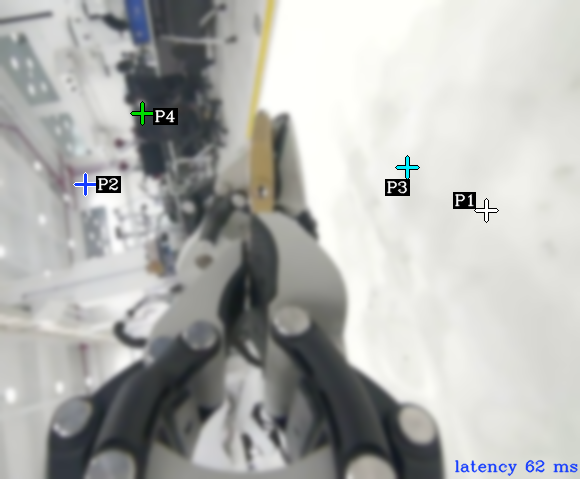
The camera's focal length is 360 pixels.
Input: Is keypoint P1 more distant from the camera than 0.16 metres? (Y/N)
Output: Y.
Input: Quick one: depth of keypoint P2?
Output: About 5.93 metres.
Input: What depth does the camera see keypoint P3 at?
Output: About 0.28 metres.
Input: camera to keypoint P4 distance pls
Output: About 4.04 metres.
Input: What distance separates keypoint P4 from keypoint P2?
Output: About 2.75 metres.
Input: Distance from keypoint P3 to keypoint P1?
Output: About 0.07 metres.
